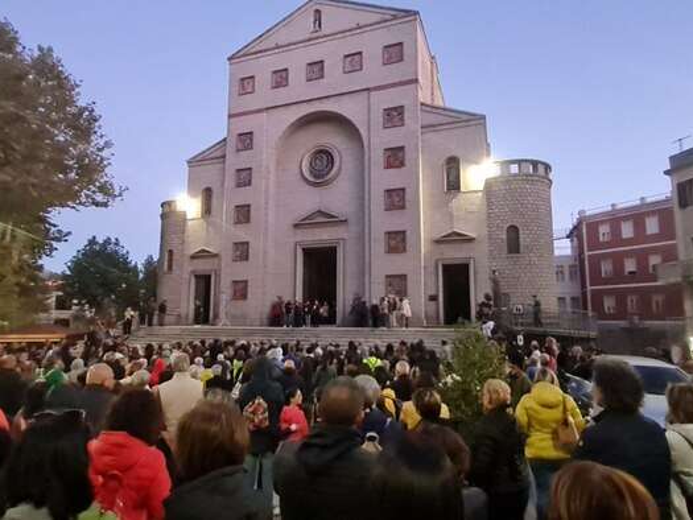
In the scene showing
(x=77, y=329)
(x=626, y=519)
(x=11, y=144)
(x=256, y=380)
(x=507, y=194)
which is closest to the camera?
(x=626, y=519)

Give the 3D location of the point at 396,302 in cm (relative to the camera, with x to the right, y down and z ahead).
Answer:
(247, 211, 2305)

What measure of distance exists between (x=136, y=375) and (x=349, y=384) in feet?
12.3

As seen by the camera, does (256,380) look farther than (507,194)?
No

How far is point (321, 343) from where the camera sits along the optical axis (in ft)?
65.7

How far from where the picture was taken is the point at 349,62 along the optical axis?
27655 mm

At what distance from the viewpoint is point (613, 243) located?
36.0 meters

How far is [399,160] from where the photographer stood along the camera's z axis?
25.6 m

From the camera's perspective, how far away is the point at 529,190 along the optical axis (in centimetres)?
2322

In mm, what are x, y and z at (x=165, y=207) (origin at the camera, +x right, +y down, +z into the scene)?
(-11520, -3326, 29826)

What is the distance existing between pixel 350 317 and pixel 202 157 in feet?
47.6

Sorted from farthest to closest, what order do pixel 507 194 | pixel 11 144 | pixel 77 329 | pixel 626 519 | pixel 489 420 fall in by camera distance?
pixel 77 329 → pixel 507 194 → pixel 11 144 → pixel 489 420 → pixel 626 519

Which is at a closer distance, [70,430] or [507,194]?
[70,430]

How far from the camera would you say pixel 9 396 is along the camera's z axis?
17.2ft

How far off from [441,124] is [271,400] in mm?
23059

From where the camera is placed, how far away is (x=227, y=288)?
89.4 ft

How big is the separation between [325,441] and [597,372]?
1.81 meters

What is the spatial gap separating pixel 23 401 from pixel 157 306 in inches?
971

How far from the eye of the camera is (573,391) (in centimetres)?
853

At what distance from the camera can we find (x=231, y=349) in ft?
43.1

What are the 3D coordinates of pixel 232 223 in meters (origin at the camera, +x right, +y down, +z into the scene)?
(-6.81, -2.18, 28.10)

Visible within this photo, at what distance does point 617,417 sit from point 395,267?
2193 centimetres

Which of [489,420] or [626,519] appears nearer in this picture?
[626,519]
